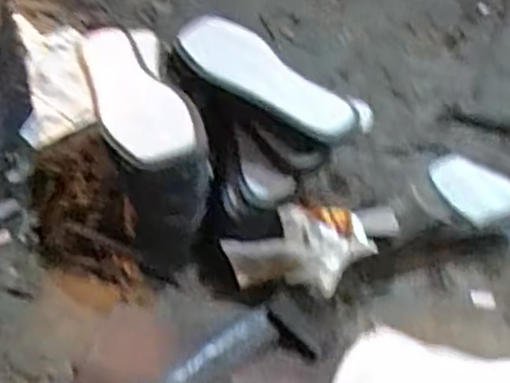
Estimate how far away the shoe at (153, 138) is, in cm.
80.5
